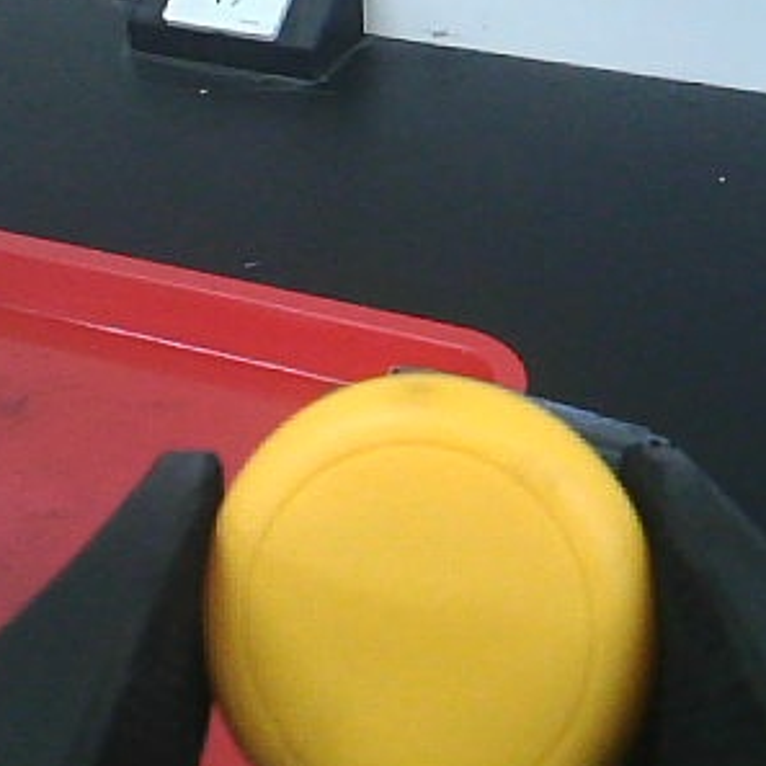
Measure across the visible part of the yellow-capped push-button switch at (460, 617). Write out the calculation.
True size ≈ 3.7 cm
Edges: (207, 617), (651, 617)
Size in pixels = 651 - 207 = 444 px
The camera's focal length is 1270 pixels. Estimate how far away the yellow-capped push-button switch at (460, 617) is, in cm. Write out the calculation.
Distance from the camera = focal length × true size / size in pixels = 1270 × 3.7 / 444 = 10.6 cm
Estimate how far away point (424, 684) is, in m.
0.101
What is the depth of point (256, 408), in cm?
57.5
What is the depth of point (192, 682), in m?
0.105
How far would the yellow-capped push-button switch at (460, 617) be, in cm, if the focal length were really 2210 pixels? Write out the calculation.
Distance from the camera = focal length × true size / size in pixels = 2210 × 3.7 / 444 = 18.4 cm
